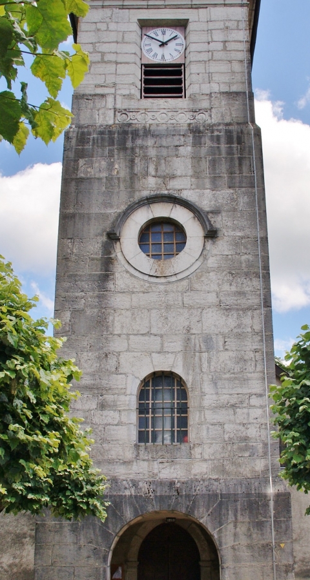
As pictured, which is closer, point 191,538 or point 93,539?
point 93,539

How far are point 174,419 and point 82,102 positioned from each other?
8.02 meters

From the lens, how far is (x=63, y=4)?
11.3 feet

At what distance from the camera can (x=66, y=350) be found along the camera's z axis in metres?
14.4

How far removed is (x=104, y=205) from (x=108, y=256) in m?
1.27

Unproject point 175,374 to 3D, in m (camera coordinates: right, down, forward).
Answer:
(0.44, 1.78, 14.07)

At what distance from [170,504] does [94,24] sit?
39.1ft

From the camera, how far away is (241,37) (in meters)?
17.0

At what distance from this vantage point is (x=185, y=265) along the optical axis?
14.9 metres

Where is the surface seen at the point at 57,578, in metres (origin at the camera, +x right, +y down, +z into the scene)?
(-1.88, 5.55, 12.74)

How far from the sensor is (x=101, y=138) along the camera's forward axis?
16.1m

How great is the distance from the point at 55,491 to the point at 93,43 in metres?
11.3

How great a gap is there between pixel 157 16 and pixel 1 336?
1246 cm

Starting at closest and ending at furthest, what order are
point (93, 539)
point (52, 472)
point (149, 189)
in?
point (52, 472) → point (93, 539) → point (149, 189)

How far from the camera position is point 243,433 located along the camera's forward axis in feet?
44.2

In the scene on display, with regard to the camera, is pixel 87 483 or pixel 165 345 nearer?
pixel 87 483

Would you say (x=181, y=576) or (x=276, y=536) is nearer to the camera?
(x=276, y=536)

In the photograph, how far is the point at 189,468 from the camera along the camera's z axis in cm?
1331

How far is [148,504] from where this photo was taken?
42.6ft

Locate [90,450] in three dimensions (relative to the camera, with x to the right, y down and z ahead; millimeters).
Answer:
(-1295, 3221, 13330)

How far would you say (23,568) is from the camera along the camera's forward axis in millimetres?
15705

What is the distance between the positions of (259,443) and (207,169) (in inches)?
252

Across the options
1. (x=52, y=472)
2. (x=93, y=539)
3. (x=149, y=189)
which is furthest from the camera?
(x=149, y=189)
